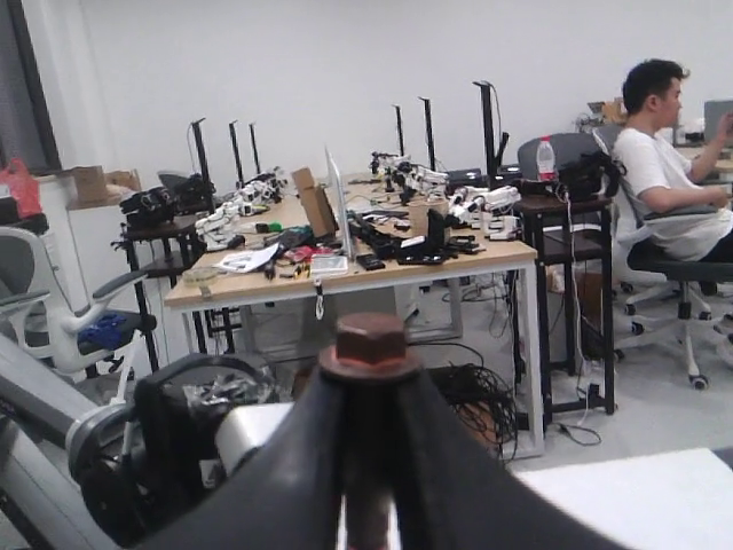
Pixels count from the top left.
From the camera, how far is point column 380, row 205 (cm)? Don't use digits.
three hundred nine centimetres
From the camera, how far is point column 385, row 242 (cm)? Don't use digits.
two hundred five centimetres
From the camera, how far is point column 703, row 257 (cm)? Don't use digits.
two hundred twenty-six centimetres
From the camera, how far is point column 217, row 327 (cm)? Don't use digits.
three hundred nine centimetres
From the camera, how far is point column 292, row 456 (cm)? Don't use digits.
eight centimetres
From the camera, how far is point column 419, row 212 (cm)? Don't use digits.
two hundred eleven centimetres
Tell me how far into the scene point column 616, row 150 sits, measured from the camera. (Unit: cm) Don't use digits.
two hundred twenty-seven centimetres
Point column 217, row 327 to point column 292, row 456, how far (cm)? Don't use digits.
three hundred fourteen centimetres
